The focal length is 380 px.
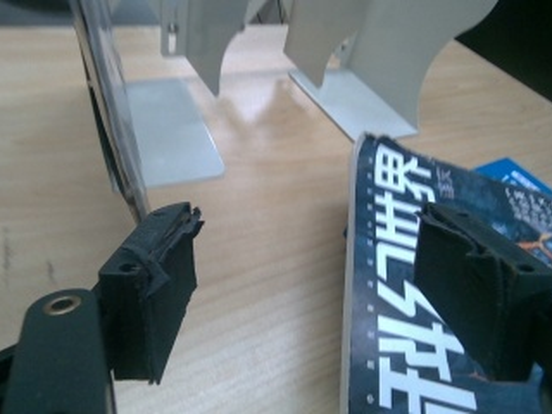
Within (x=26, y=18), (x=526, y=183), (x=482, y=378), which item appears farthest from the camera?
(x=26, y=18)

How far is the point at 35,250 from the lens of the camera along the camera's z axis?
0.212m

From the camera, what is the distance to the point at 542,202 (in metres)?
0.265

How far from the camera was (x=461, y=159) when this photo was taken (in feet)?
1.251

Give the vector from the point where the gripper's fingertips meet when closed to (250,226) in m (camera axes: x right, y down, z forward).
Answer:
(-0.024, 0.006, 0.147)

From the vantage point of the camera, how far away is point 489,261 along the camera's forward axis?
0.073 m

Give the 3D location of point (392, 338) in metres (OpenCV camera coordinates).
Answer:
(0.051, 0.058, 0.165)

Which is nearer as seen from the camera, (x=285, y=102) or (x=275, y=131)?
(x=275, y=131)

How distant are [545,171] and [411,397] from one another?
366 mm

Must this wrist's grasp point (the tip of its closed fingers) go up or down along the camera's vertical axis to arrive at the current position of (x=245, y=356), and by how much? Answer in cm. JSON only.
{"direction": "down", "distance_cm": 7.3}

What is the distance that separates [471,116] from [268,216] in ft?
1.050

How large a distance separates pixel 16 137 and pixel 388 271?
0.890ft

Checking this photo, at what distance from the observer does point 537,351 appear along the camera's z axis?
6.8 cm

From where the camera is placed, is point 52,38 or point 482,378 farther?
point 52,38

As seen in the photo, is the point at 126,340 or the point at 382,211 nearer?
the point at 126,340

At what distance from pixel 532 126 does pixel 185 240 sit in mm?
522

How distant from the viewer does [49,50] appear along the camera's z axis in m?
0.349

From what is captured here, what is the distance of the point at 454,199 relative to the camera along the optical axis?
0.246 meters

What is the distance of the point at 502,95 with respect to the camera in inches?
20.16

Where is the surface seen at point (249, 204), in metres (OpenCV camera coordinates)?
(-0.020, -0.002, 0.274)

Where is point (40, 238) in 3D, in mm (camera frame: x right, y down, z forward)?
(-140, 19, 218)

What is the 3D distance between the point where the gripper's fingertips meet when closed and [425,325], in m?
0.099

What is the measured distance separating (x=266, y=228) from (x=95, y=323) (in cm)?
20.5

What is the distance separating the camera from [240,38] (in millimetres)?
454

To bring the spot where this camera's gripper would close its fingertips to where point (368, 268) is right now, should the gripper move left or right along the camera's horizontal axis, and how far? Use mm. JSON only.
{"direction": "right", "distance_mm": 40}

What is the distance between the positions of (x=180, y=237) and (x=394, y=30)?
1.273ft

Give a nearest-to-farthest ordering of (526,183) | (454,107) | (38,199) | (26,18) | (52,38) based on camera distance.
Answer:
(38,199)
(526,183)
(52,38)
(454,107)
(26,18)
